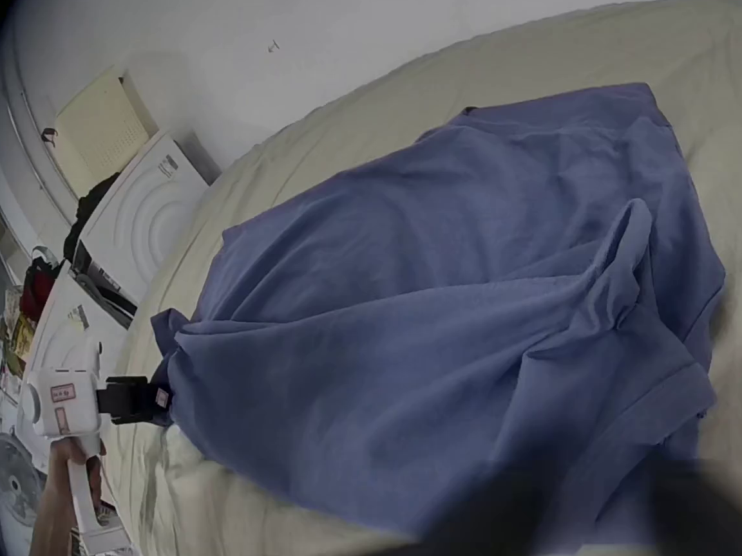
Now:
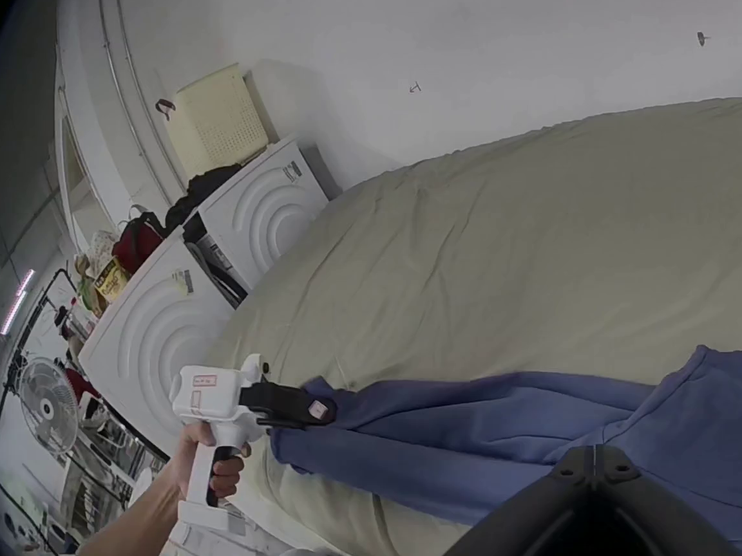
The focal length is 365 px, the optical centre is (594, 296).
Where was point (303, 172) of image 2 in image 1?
[179, 164]
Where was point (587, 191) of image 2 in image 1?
[395, 137]
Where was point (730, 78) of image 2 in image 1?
out of view
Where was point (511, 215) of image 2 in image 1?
[310, 187]
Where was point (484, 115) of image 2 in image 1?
[346, 62]
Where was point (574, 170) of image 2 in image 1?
[400, 110]
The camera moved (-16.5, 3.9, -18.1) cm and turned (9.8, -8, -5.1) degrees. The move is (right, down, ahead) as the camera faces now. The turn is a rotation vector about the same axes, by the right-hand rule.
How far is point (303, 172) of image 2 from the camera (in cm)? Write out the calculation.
Same point in image 1: (179, 164)
Lens distortion: too large to triangulate
Estimated depth ≈ 115.0 cm
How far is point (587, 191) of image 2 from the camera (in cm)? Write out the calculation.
Same point in image 1: (395, 137)
Lens distortion: too large to triangulate
Estimated depth ≈ 63.6 cm
